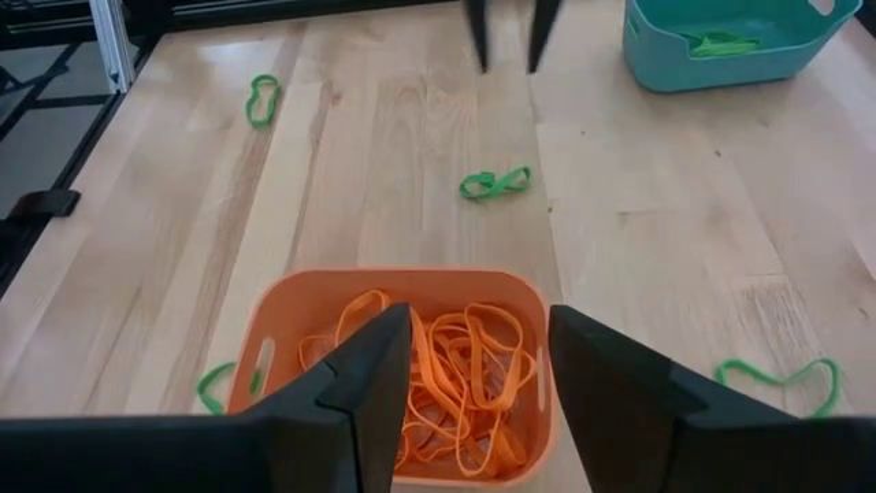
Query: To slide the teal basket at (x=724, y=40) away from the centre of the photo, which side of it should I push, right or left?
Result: Left.
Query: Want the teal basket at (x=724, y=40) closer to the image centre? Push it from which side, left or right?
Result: Right.
